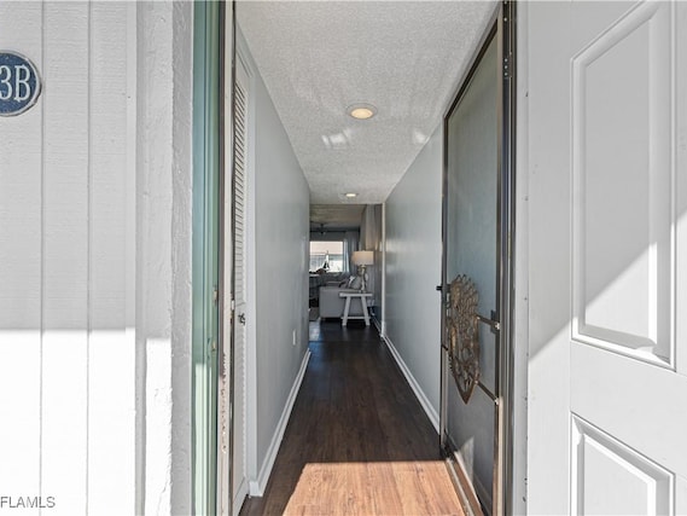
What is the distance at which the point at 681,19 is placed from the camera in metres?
0.57

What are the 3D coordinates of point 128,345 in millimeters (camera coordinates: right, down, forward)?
(-495, 201, 860)

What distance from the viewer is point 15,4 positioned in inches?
33.6

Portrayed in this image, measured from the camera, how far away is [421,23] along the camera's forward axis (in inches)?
57.0

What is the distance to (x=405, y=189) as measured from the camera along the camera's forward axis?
158 inches

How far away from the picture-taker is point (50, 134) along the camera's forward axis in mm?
856

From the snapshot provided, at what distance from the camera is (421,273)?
3.17 m

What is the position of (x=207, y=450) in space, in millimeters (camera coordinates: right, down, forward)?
(-341, 482, 926)

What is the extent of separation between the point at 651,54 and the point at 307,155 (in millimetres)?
2814

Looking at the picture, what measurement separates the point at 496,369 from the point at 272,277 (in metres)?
1.40

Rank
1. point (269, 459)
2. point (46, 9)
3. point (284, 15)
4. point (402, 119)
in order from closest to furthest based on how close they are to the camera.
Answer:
point (46, 9) → point (284, 15) → point (269, 459) → point (402, 119)

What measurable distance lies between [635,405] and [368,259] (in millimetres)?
6836

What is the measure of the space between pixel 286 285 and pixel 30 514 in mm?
1992

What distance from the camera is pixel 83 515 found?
0.87 meters

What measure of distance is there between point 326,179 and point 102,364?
350 centimetres

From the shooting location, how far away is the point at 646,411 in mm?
636

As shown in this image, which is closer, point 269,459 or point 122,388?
point 122,388

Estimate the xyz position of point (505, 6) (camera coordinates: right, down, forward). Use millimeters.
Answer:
(552, -854, 1212)

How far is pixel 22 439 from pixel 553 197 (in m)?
1.38

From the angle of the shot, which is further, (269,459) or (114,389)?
(269,459)

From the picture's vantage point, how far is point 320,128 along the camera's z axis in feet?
8.55

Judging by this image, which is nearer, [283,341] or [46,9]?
[46,9]

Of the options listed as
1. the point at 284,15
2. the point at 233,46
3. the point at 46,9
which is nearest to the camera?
the point at 46,9
